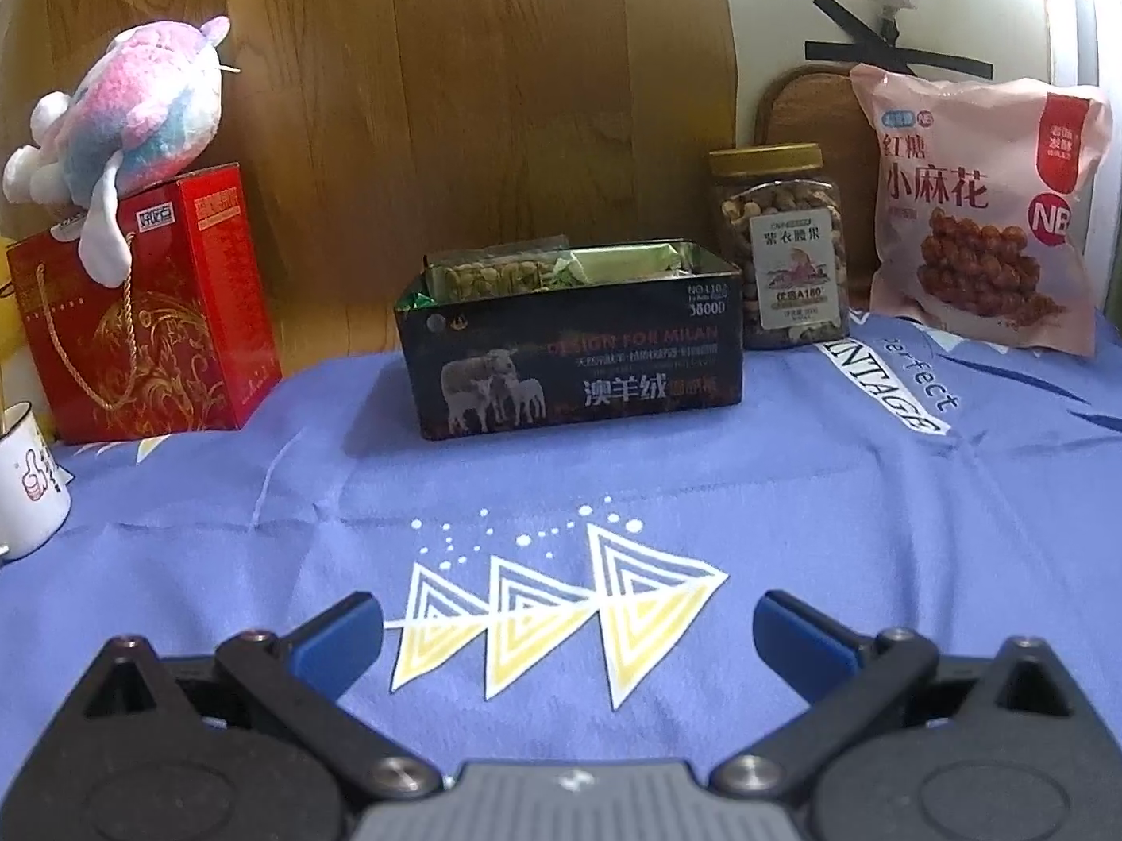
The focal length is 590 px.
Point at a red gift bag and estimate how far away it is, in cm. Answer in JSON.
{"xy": [170, 352], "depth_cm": 36.1}
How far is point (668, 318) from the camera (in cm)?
33.2
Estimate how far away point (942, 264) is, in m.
0.403
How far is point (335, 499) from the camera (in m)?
0.305
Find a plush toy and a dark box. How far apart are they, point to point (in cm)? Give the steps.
Plush toy: pixel (144, 112), depth ~ 25.6 cm
Dark box: pixel (646, 345), depth ~ 33.9 cm
Offset across the image ~ 35.8 cm
Depth offset = 33.9 - 25.6 = 8.3 cm
Total distance = sqrt(offset across the image**2 + depth offset**2) = sqrt(35.8**2 + 8.3**2) = 36.7 cm
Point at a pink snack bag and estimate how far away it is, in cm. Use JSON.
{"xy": [986, 169], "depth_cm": 34.0}
